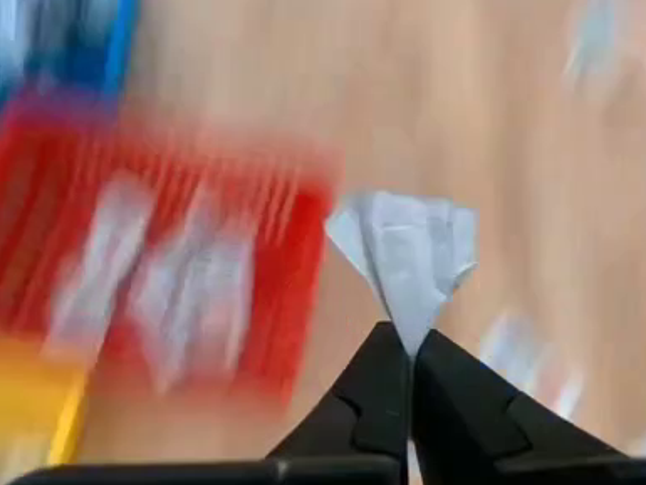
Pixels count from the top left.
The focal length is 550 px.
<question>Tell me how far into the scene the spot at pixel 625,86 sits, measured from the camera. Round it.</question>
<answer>39 cm</answer>
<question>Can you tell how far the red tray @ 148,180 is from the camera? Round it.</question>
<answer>28 cm</answer>
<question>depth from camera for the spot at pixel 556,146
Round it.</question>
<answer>36 cm</answer>
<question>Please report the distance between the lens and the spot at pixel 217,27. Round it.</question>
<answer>36 cm</answer>
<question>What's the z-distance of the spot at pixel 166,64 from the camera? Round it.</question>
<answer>35 cm</answer>
